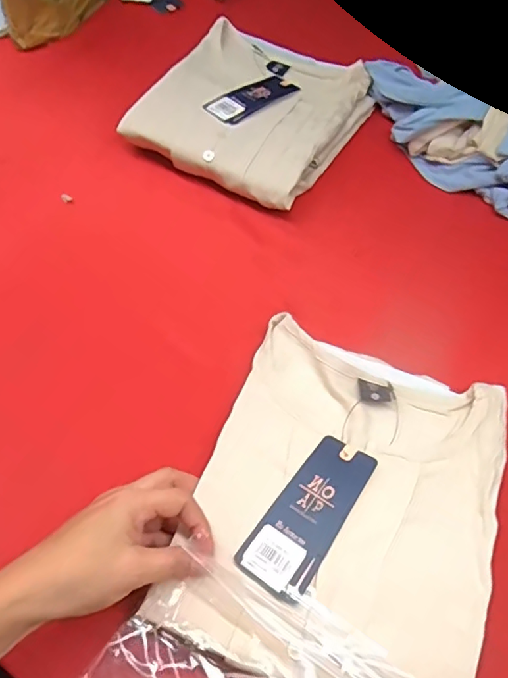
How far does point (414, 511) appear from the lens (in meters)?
0.372

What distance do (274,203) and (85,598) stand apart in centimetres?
39.8

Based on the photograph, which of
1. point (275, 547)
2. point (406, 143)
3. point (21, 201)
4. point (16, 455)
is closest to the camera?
point (275, 547)

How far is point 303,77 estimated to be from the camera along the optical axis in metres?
0.654

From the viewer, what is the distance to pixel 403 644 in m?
0.319

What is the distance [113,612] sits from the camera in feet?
1.205

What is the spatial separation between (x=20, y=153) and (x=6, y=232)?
0.371 feet

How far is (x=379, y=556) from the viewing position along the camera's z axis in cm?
35.2

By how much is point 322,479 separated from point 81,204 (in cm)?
38.3

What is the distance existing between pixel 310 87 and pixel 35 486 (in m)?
0.548

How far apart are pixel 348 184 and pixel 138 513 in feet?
1.407

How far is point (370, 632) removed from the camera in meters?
0.323

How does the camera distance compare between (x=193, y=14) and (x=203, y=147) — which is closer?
(x=203, y=147)

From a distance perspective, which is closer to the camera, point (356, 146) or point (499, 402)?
point (499, 402)

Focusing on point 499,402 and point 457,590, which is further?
point 499,402

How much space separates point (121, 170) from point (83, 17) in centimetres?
31.6

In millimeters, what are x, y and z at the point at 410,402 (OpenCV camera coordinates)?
(130, 53, 431)

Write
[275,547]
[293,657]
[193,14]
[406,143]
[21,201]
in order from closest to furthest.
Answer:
[293,657]
[275,547]
[21,201]
[406,143]
[193,14]

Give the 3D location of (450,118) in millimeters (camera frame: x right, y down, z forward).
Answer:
(219, -246, 579)

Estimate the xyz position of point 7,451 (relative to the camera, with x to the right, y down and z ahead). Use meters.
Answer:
(-0.222, 0.102, 0.468)

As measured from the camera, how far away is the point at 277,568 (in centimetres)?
34.7

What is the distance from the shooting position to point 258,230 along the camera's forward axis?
1.798ft

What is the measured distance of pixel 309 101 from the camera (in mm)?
626
